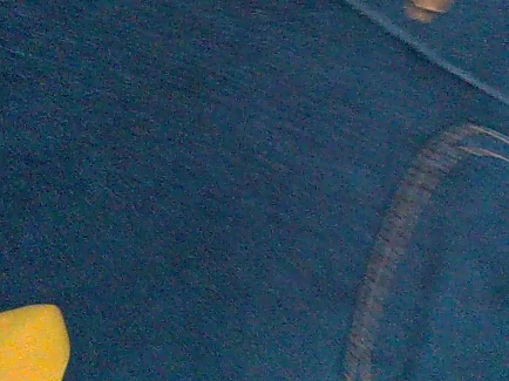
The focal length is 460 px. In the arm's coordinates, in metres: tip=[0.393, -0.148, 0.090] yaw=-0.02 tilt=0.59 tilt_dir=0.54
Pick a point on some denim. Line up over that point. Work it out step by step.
Denim: pixel (285, 225)
Where the gripper would land: (204, 245)
Error right in the image ≈ 0.028 m
Error up in the image ≈ 0.003 m
Image right, in the arm's axes = (cos(yaw), sin(yaw)) = (cos(-0.02), sin(-0.02)) = (1.000, -0.020)
Image up, in the arm's axes = (-sin(yaw), cos(yaw)) = (0.020, 1.000)
Move = error right × image right + error up × image up = 0.028 × (1.000, -0.020) + 0.003 × (0.020, 1.000) = (0.028, 0.002) m
Target = tip + move = (0.393, -0.148) + (0.028, 0.002) = (0.421, -0.146) m
Length of the move = √(0.028² + 0.002²) = 0.028 m
Already lined up (within 0.02 m)? 0.028 ≥ 0.02, so no
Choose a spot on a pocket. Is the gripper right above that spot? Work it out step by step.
Pocket: pixel (489, 236)
Where the gripper would land: (204, 245)
Error right in the image ≈ 0.122 m
Error up in the image ≈ -0.016 m
Image right, in the arm's axes = (cos(yaw), sin(yaw)) = (cos(-0.02), sin(-0.02)) = (1.000, -0.020)
Image up, in the arm's axes = (-sin(yaw), cos(yaw)) = (0.020, 1.000)
Move = error right × image right + error up × image up = 0.122 × (1.000, -0.020) + (-0.016) × (0.020, 1.000) = (0.122, -0.018) m
Target = tip + move = (0.393, -0.148) + (0.122, -0.018) = (0.515, -0.166) m
Length of the move = √(0.122² + (-0.018)²) = 0.123 m
Lined up (within 0.02 m)? 0.123 ≥ 0.02, so no
